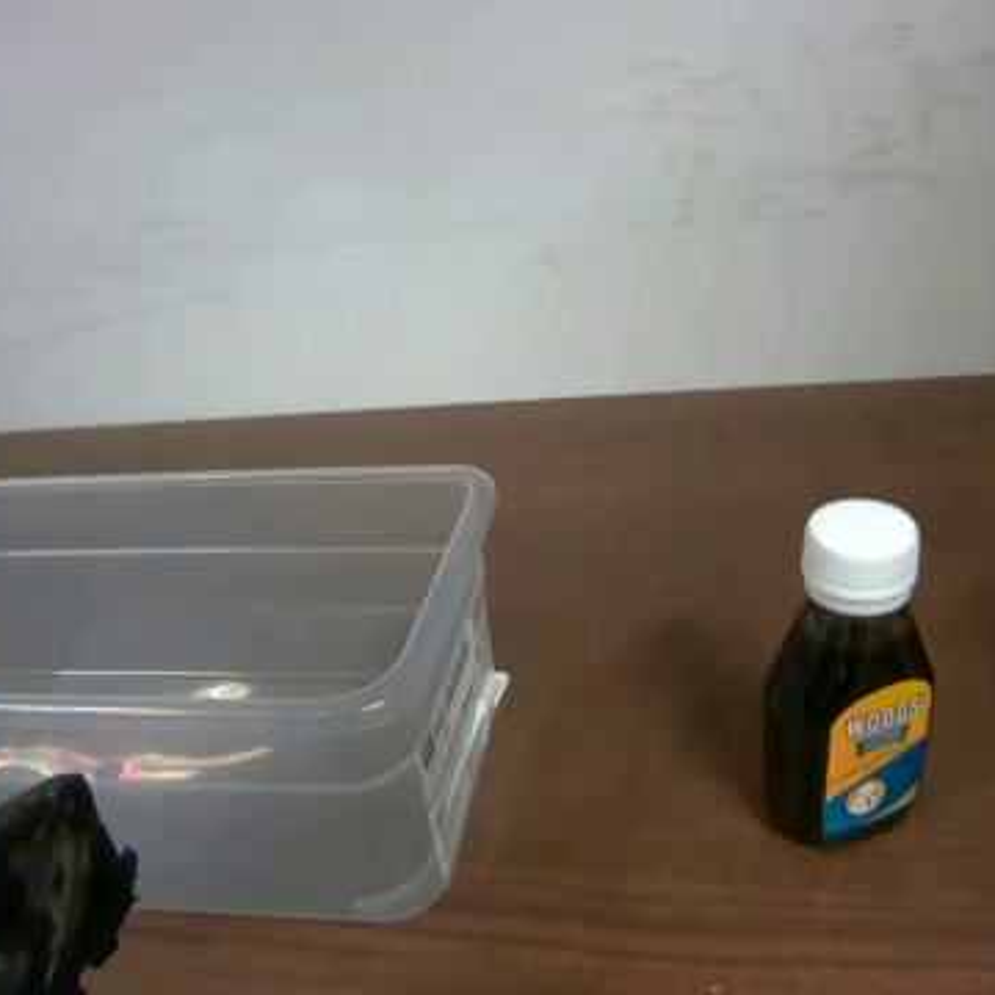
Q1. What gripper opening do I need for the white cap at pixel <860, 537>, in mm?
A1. 29mm

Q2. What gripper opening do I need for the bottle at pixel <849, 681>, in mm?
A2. 46mm

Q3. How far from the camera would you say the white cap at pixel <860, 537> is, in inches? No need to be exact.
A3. 10in

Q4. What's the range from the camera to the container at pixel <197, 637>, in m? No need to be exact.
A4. 0.39m

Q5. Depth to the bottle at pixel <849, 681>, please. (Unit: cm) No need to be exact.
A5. 25cm

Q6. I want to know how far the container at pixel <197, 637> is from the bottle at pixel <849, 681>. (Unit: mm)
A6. 273mm

